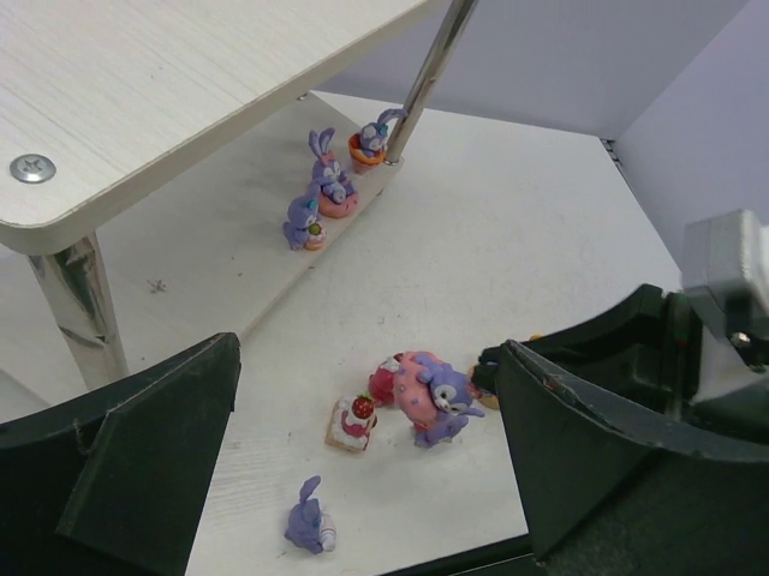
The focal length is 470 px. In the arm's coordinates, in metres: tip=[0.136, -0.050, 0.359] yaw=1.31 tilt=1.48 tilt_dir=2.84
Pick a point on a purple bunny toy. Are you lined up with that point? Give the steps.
Purple bunny toy: at (310, 531)
Where the gripper would land if it went straight down: (244, 512)
Gap right in the image ≈ 0.051 m
Gap up in the image ≈ -0.019 m
Image right, in the arm's axes = (cos(yaw), sin(yaw)) = (cos(1.31), sin(1.31)) = (0.258, 0.966)
Image up, in the arm's axes = (-sin(yaw), cos(yaw)) = (-0.966, 0.258)
Move = gap right * image right + gap up * image up = 0.051 * (0.258, 0.966) + (-0.019) * (-0.966, 0.258) = (0.032, 0.044) m
New position = tip + move = (0.136, -0.050) + (0.032, 0.044) = (0.168, -0.006) m
Distance to move = sqrt(0.032^2 + 0.044^2) = 0.054 m
Lined up (within 0.02 m)? 0.054 >= 0.02, so no
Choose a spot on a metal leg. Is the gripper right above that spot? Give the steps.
Metal leg: at (70, 275)
Where the gripper would land if it went straight down: (244, 512)
Gap right in the image ≈ -0.106 m
Gap up in the image ≈ 0.038 m
Image right, in the arm's axes = (cos(yaw), sin(yaw)) = (cos(1.31), sin(1.31)) = (0.258, 0.966)
Image up, in the arm's axes = (-sin(yaw), cos(yaw)) = (-0.966, 0.258)
Move = gap right * image right + gap up * image up = -0.106 * (0.258, 0.966) + 0.038 * (-0.966, 0.258) = (-0.064, -0.093) m
New position = tip + move = (0.136, -0.050) + (-0.064, -0.093) = (0.072, -0.143) m
Distance to move = sqrt((-0.064)^2 + (-0.093)^2) = 0.113 m
Lined up (within 0.02 m)? 0.113 >= 0.02, so no
